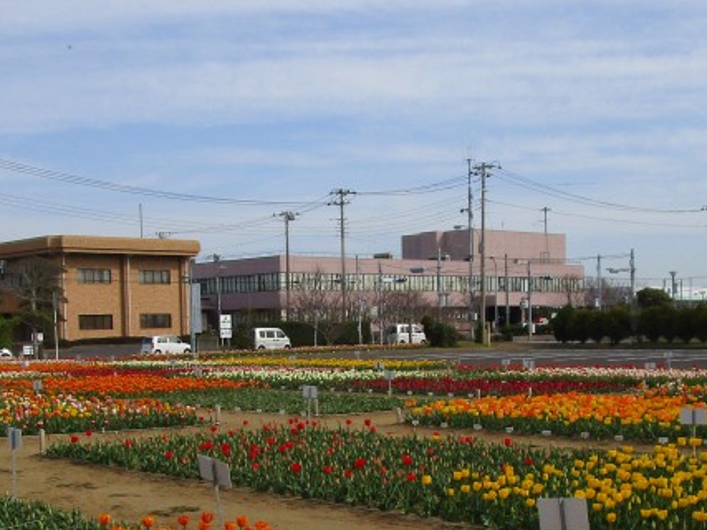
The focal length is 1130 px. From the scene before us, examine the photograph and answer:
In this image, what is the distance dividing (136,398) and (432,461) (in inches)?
438

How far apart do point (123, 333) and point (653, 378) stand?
162 ft

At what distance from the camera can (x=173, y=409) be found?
2045 centimetres

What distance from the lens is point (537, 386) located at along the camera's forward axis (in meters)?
25.0

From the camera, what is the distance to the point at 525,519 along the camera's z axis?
9.41 metres

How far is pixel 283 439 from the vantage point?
15042 millimetres

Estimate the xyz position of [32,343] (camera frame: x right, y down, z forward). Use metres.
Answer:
(-16.79, 4.16, 58.74)

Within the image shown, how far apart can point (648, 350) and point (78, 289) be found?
1394 inches

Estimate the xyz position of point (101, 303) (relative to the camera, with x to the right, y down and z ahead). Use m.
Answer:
(-15.98, 2.55, 71.70)

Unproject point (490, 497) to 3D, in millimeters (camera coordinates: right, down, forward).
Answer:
(1210, 2050, 9780)

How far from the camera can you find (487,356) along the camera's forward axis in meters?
50.8

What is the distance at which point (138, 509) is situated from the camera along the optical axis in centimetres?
1108

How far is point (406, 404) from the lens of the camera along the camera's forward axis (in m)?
22.3

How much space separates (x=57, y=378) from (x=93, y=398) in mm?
7161

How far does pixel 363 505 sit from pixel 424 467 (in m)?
1.34

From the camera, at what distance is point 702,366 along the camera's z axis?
38.4 metres

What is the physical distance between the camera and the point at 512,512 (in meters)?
9.53
